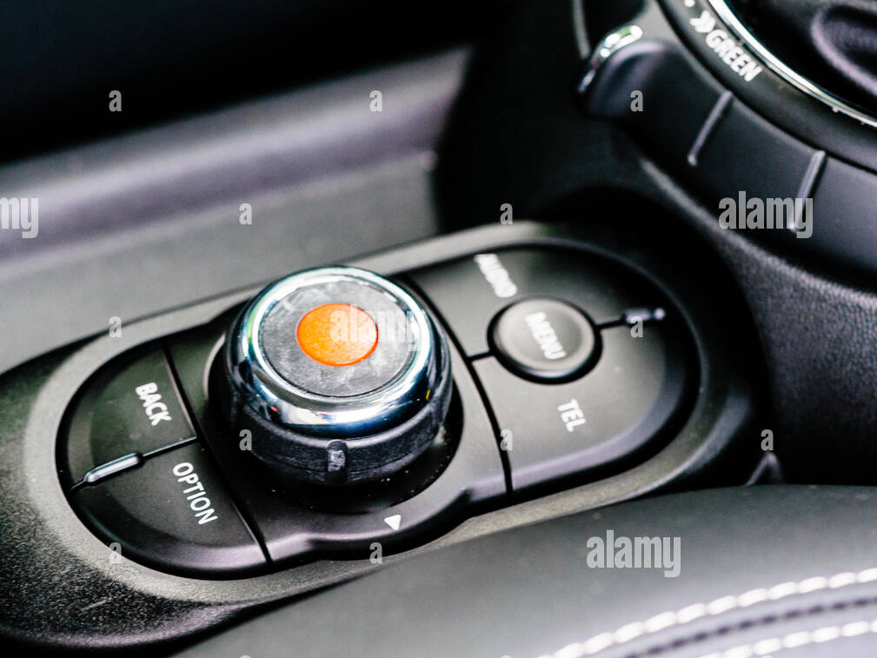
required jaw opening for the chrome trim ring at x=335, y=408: 1.4 inches.
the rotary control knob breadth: 1.5 inches.
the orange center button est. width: 0.5 inches.
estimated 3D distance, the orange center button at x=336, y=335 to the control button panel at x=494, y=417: 1.4 inches.
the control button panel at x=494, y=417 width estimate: 1.9 inches.
